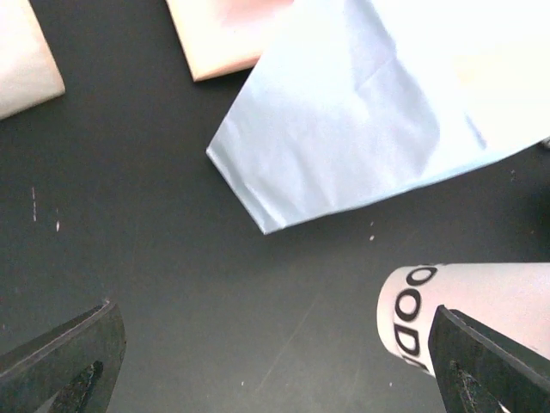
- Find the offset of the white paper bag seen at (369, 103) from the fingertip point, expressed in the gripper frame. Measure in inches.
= 1.7 right, 1.8 up and 4.0 forward
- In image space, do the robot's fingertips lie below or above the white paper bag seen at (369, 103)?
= below
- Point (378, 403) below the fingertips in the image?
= yes
